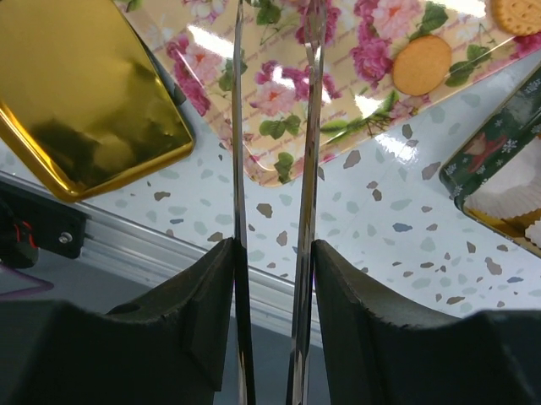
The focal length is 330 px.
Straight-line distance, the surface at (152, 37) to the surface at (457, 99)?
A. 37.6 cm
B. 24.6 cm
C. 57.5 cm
B.
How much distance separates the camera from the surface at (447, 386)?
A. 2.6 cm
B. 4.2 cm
B.
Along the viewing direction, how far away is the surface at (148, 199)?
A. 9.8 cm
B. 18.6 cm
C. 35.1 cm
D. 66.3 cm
C.
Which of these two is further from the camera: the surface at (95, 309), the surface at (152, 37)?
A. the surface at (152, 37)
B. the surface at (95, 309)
B.
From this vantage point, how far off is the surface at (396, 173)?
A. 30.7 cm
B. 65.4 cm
A.
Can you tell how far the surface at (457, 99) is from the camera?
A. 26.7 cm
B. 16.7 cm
A.
